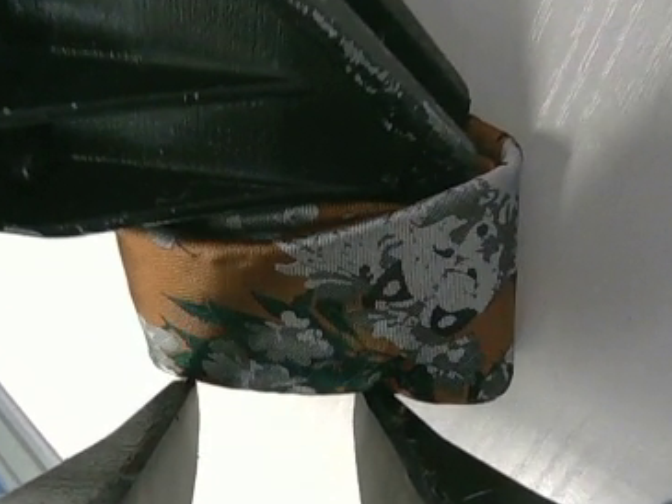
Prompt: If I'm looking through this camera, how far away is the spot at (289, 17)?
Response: About 10.1 cm from the camera.

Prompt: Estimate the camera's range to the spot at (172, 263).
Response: It's about 12.3 cm away.

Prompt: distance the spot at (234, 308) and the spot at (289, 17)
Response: I get 4.9 cm.

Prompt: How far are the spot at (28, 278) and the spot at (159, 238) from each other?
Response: About 17.2 cm apart.

